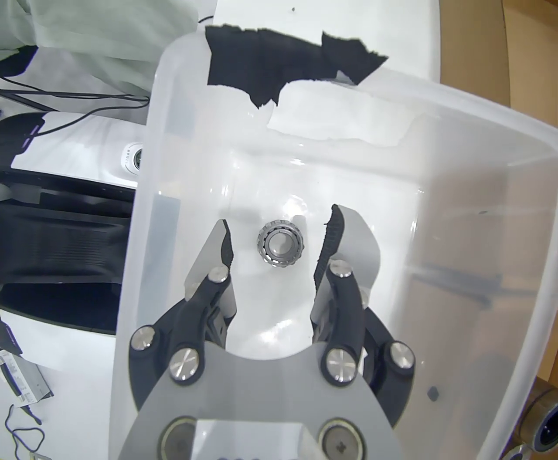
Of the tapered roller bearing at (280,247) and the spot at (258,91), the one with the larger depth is the tapered roller bearing at (280,247).
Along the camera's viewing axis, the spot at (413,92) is 79 mm out.
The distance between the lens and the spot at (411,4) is 170 mm.
